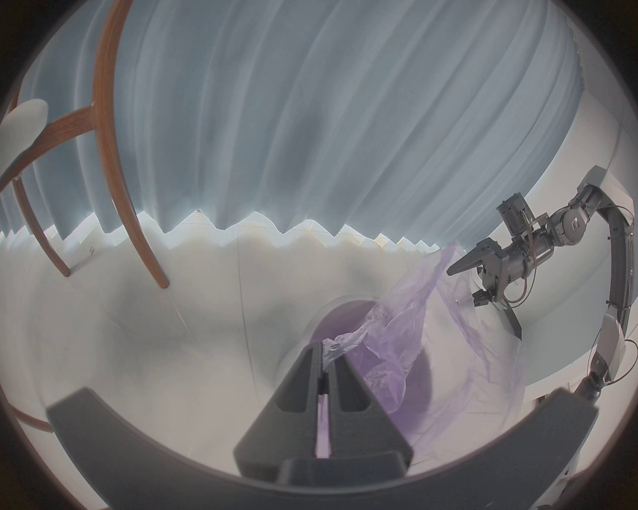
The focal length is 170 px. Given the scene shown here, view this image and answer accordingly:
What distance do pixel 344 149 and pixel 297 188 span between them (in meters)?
0.193

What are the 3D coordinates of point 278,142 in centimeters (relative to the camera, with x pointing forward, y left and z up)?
(39.2, 10.5, 29.5)

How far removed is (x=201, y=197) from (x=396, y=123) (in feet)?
1.931

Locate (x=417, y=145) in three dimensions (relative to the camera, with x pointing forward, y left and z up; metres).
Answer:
(0.480, -0.340, 0.381)

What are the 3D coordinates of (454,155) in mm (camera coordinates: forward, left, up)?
(523, -552, 408)

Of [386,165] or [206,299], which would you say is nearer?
[206,299]

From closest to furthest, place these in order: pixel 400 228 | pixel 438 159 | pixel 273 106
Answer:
pixel 273 106 < pixel 438 159 < pixel 400 228

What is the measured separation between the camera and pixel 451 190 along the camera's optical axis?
0.693 meters

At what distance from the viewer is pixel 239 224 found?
1.815 ft

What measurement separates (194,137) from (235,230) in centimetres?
30.3

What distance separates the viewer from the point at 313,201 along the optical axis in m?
0.589

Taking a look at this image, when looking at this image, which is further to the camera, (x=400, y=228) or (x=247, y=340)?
(x=400, y=228)

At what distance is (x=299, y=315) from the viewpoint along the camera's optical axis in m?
0.444

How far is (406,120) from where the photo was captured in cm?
36.4

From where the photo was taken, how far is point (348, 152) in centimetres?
47.6

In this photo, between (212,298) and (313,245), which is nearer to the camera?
(212,298)

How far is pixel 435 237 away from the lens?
100.9cm

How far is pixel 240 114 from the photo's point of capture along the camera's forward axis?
0.806ft

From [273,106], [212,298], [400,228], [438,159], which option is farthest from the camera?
[400,228]

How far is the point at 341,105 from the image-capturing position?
29.0 cm

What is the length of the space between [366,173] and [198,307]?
59.1cm

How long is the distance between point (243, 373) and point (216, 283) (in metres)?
0.228

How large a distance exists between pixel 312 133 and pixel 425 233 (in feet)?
2.886
